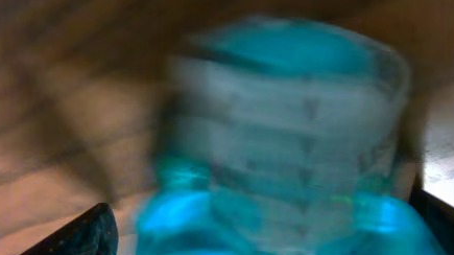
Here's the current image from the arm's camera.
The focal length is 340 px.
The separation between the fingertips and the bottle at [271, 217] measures 1.6 cm.
